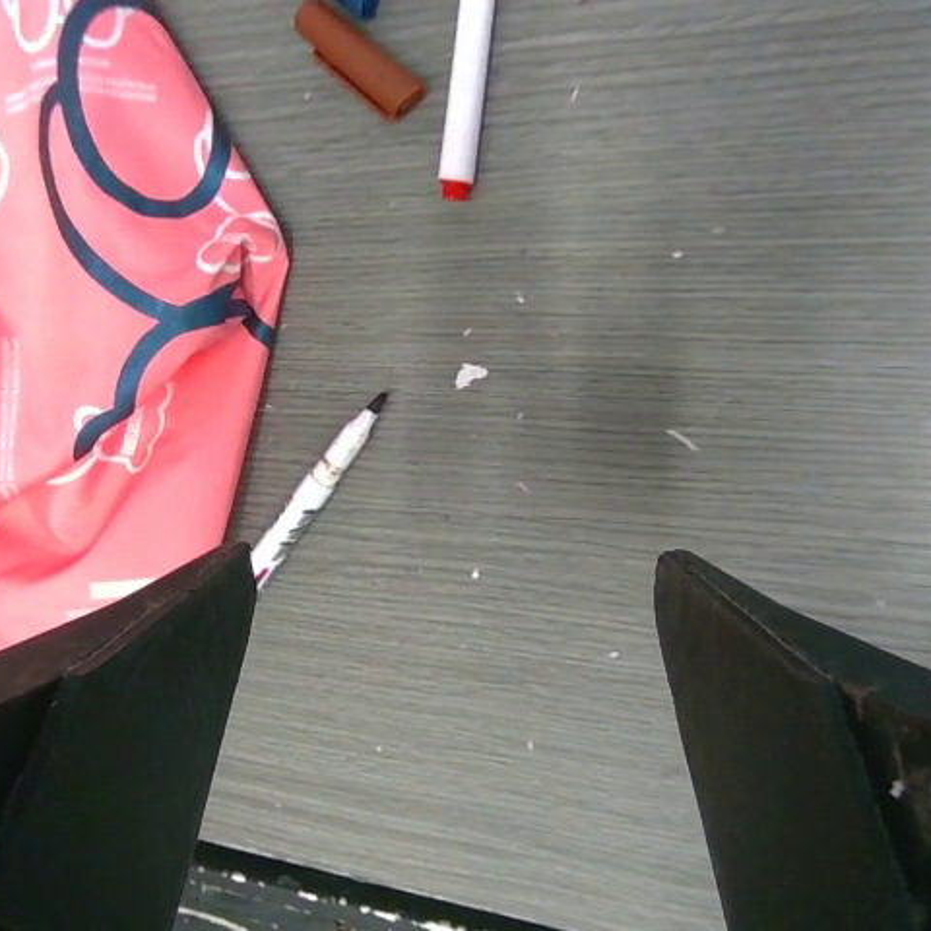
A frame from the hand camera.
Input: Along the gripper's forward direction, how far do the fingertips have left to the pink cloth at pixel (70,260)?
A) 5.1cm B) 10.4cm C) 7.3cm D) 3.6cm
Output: B)
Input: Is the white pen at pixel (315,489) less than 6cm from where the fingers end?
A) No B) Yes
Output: A)
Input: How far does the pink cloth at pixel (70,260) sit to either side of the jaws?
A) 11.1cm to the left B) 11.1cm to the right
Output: A)
